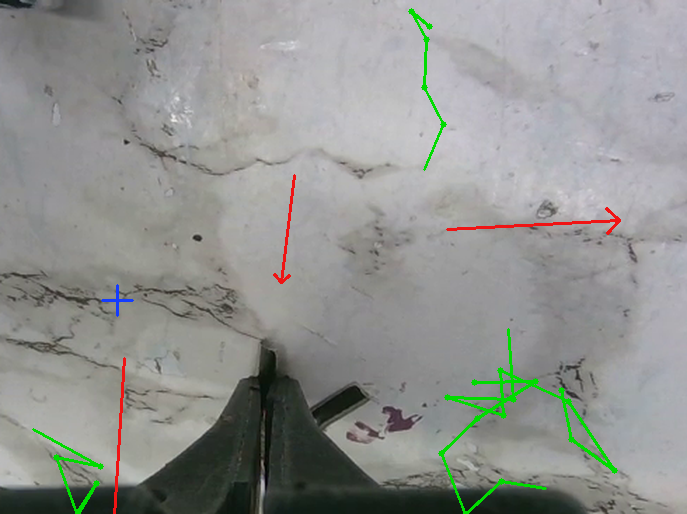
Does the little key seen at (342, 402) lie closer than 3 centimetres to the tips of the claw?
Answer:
yes
